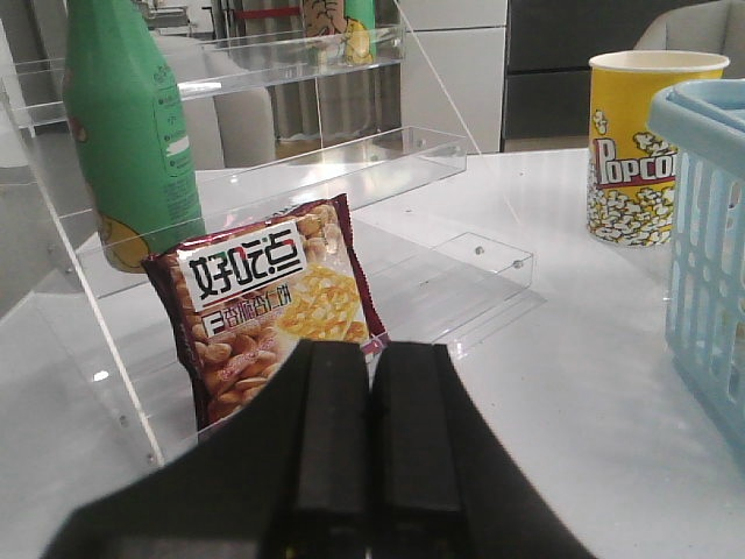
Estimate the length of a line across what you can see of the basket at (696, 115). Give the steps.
Physical size: about 20.3 cm
Opposite edges: (696, 80), (696, 393)
Apparent size = 393 - 80 = 313 px
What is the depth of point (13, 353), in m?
0.477
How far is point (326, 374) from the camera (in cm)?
10.2
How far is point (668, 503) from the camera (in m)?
0.307
